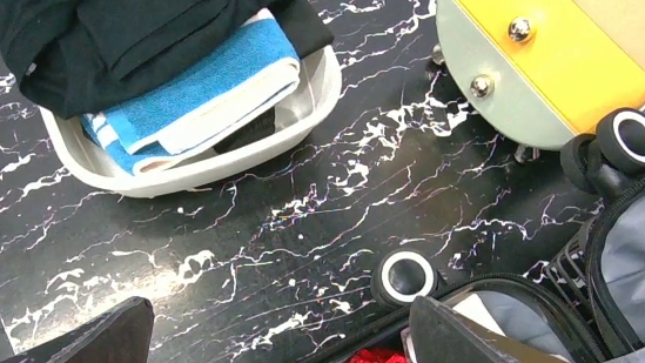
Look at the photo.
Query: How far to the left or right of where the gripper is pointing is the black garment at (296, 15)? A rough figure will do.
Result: Right 15 millimeters.
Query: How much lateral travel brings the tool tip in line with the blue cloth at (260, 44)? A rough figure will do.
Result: Left 18 millimeters.
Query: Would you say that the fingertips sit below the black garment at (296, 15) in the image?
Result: Yes.
